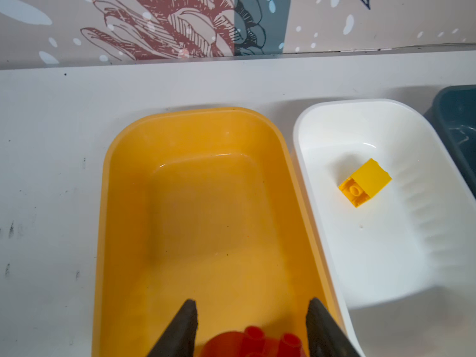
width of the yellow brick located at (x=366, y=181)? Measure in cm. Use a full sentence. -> Width-wise, the yellow brick located at (x=366, y=181) comes in at 3.2 cm.
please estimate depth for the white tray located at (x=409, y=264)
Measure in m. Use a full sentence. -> The estimated depth of the white tray located at (x=409, y=264) from the camera is 0.238 m.
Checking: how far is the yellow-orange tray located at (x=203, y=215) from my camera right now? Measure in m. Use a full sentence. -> Relative to the camera, the yellow-orange tray located at (x=203, y=215) sits at a depth of 0.235 m.
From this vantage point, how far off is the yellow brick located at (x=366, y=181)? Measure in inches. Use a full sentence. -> The z-distance from the camera to the yellow brick located at (x=366, y=181) is 9.3 in.
